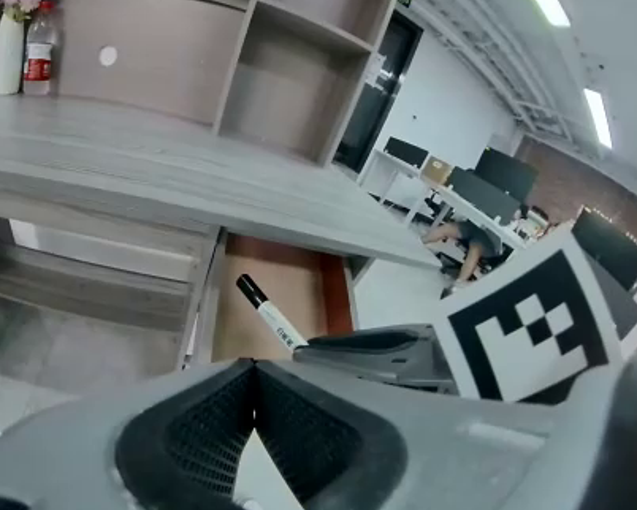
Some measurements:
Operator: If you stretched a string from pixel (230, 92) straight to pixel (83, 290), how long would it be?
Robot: 0.622 m
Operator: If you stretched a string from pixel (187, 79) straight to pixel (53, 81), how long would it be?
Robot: 0.355 m
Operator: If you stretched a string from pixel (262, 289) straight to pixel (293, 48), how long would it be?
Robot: 0.543 m
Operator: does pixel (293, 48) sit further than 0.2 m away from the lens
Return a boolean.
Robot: True
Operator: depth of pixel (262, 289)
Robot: 0.325 m
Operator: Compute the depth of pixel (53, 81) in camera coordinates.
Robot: 0.258 m
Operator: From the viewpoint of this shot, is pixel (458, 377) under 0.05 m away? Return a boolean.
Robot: False
